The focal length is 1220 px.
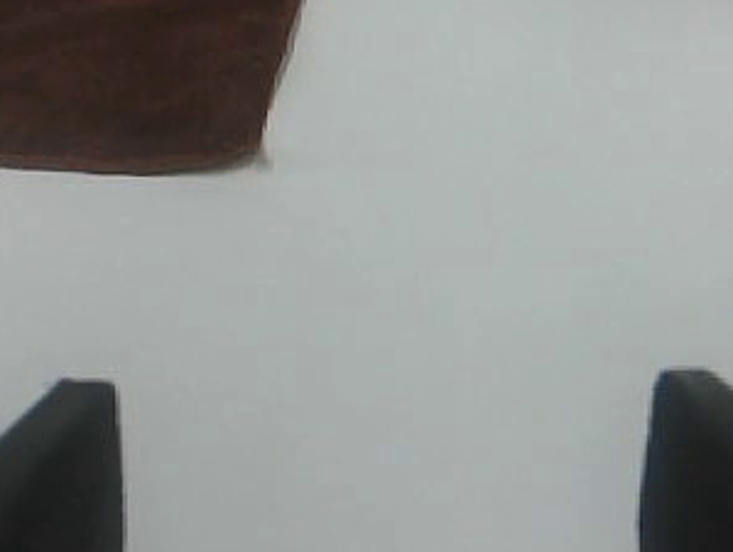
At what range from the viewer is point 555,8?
1.520ft

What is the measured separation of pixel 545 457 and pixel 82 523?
28.4 centimetres

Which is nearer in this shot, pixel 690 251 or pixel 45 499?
pixel 45 499

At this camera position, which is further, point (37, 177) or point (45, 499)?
point (37, 177)

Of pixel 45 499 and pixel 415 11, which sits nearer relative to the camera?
pixel 45 499

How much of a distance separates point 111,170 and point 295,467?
0.411 feet

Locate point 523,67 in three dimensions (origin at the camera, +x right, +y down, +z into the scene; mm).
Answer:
(58, -77, 449)

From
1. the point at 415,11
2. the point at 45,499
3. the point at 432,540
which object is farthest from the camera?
the point at 415,11

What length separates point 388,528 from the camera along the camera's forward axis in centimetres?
36.7

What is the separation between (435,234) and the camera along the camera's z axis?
16.36 inches

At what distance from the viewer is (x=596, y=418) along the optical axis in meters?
0.384

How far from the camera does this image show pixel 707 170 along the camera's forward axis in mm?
426

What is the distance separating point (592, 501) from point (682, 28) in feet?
0.622

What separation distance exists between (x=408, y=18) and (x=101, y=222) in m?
0.140

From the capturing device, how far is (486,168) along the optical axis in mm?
428

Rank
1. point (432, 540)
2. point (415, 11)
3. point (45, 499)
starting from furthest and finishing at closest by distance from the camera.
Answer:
point (415, 11) → point (432, 540) → point (45, 499)

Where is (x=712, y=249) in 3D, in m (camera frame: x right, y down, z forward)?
(0.115, -0.009, 0.410)

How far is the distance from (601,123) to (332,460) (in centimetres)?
15.6

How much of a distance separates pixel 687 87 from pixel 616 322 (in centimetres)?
10.2

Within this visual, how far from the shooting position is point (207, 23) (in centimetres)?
45.8

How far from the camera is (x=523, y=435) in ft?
1.249

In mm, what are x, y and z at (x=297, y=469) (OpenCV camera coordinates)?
(-20, 57, 375)

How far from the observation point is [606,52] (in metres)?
0.453
